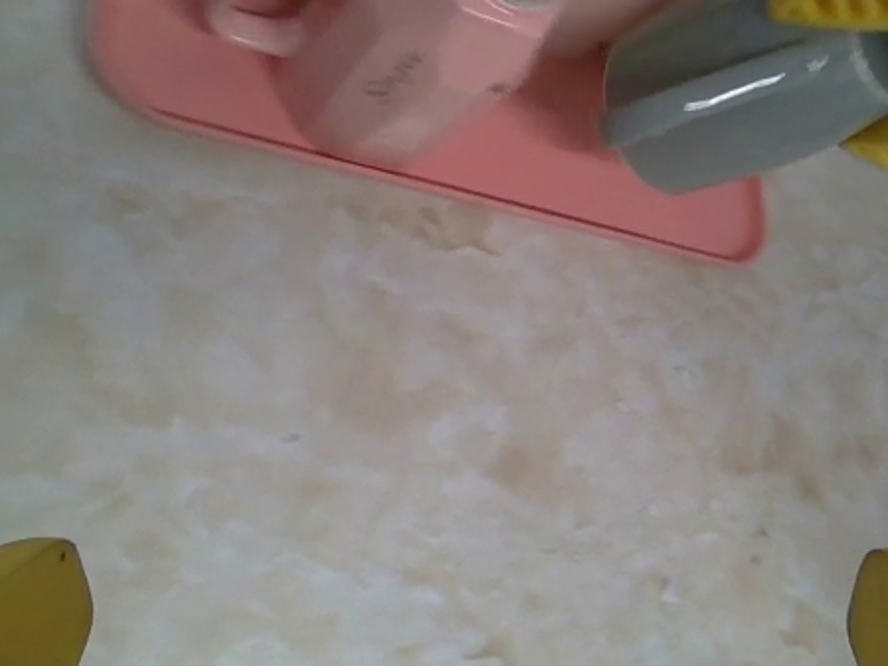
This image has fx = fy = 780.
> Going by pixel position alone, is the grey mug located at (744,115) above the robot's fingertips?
Yes.
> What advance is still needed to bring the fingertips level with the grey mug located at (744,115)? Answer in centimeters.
22.8 centimeters along the approach axis.
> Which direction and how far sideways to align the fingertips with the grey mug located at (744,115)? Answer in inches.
From here, 4.1 inches right.
